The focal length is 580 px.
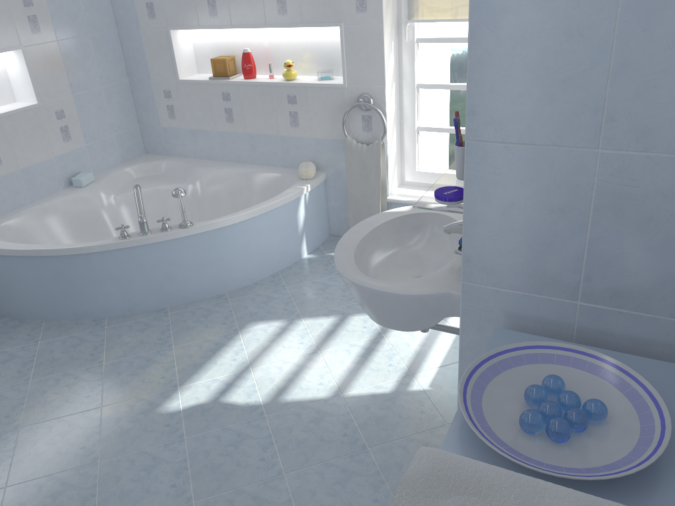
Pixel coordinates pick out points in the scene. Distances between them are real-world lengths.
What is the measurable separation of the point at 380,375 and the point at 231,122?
7.01ft

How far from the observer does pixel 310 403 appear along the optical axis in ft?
8.15

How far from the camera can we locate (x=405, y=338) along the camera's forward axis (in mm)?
2847

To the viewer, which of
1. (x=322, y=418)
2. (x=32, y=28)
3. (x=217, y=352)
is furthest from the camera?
(x=32, y=28)

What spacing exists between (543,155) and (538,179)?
51 millimetres

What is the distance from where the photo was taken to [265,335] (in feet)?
9.72

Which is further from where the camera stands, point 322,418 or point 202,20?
point 202,20

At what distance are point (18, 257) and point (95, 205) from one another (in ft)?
2.64

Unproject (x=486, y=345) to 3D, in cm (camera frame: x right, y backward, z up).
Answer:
(35, -139, -22)

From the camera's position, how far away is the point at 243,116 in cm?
386

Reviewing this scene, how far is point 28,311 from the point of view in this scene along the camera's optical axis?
3239 mm

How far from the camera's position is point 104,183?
393cm

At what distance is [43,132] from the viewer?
11.9 feet

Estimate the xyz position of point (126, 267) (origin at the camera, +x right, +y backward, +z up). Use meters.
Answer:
(-1.12, -3.10, -0.08)

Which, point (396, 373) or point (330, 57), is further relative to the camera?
point (330, 57)

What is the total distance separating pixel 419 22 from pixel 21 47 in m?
2.31

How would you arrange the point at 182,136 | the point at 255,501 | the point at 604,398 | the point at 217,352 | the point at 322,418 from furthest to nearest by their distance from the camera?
the point at 182,136 → the point at 217,352 → the point at 322,418 → the point at 255,501 → the point at 604,398

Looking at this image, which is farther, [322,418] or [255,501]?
[322,418]

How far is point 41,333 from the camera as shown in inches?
123

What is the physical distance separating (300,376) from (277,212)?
112 cm

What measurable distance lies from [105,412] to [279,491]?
0.92 m

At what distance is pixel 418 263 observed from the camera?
2033 mm

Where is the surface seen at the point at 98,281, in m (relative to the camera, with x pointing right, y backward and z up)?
(-1.27, -3.11, -0.15)
